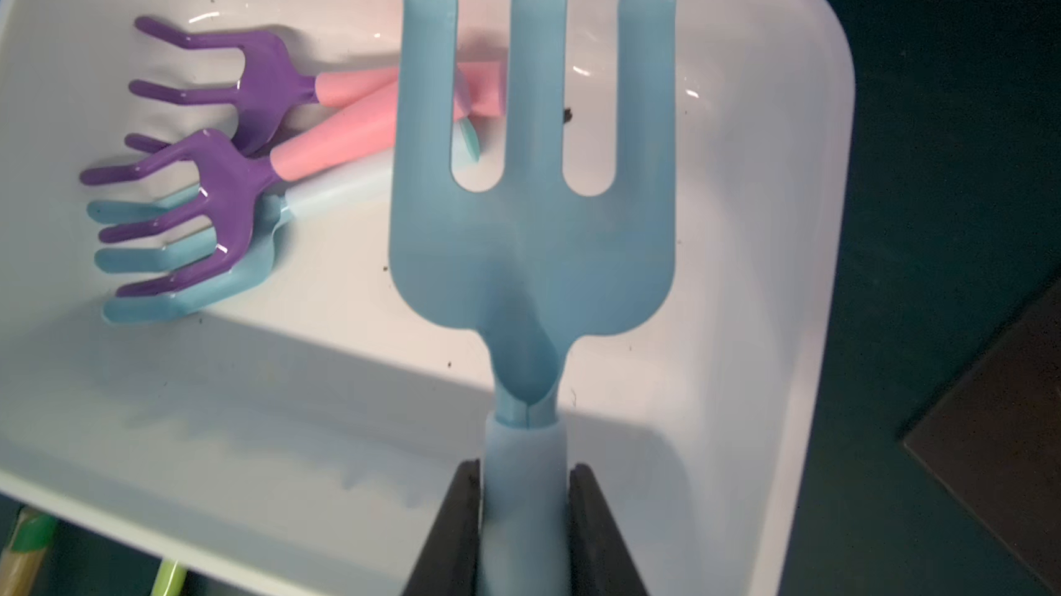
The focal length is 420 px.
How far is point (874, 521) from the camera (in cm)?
19.4
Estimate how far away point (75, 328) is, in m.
0.22
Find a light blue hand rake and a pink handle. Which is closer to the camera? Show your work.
Light blue hand rake: pixel (533, 264), depth ≈ 9.6 cm
Pink handle: pixel (355, 135), depth ≈ 19.8 cm
Comparison: 9.6 < 19.8
Closer: light blue hand rake
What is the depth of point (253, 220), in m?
0.21
